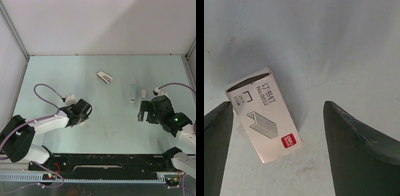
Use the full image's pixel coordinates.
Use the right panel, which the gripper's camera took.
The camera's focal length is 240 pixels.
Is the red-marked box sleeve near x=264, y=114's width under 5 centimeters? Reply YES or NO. YES
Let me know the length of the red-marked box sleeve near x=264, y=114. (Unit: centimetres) About 5.8 centimeters, I think.
